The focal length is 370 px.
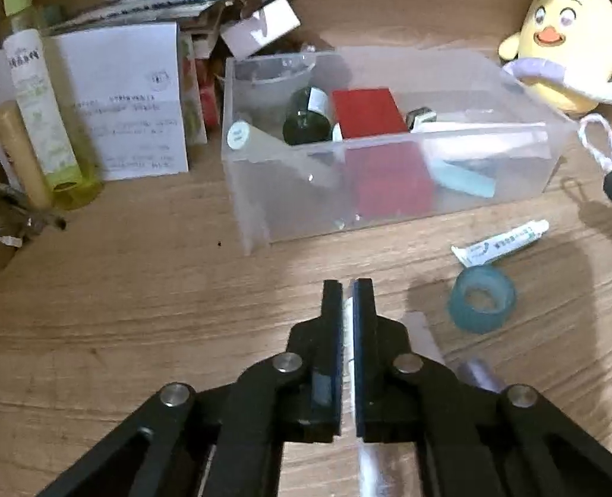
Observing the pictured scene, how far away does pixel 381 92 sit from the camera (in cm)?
30.5

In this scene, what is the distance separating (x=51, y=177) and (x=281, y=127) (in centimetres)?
22.4

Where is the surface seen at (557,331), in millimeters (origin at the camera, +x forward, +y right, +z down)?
(184, 153, 58)

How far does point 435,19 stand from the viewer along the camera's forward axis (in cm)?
37.7

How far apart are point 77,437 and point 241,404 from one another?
0.164m

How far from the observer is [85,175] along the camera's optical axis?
0.897 feet

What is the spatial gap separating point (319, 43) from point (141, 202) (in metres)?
0.277

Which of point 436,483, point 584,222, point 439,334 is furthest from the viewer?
point 584,222

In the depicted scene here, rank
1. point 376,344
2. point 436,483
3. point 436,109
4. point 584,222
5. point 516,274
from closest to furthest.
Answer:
1. point 436,483
2. point 376,344
3. point 516,274
4. point 584,222
5. point 436,109

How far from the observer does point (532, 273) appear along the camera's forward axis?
0.710 ft

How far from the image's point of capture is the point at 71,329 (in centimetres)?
20.2

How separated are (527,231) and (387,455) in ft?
0.582

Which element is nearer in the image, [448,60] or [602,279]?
[602,279]

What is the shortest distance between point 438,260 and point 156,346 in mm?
185

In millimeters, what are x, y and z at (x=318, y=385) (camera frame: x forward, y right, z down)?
(78, 2, 31)

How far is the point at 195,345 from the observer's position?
0.198 metres

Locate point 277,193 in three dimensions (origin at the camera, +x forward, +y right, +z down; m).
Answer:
(0.209, -0.017, -0.031)

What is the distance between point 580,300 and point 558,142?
12.2 cm

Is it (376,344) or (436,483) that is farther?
(376,344)

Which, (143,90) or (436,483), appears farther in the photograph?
(143,90)

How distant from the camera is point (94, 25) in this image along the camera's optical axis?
216 mm

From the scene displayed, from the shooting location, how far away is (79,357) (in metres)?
0.189

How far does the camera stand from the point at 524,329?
7.46 inches
